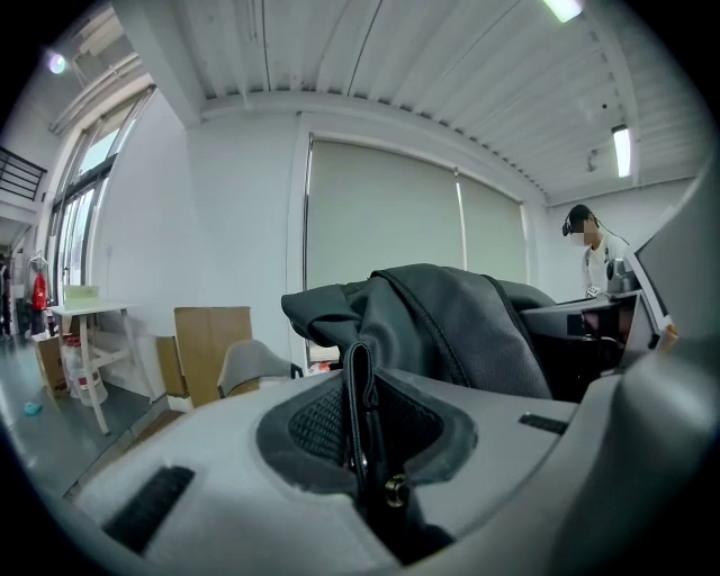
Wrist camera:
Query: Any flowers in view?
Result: No.
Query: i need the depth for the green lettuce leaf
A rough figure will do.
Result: No green lettuce leaf in view, so I can't say.
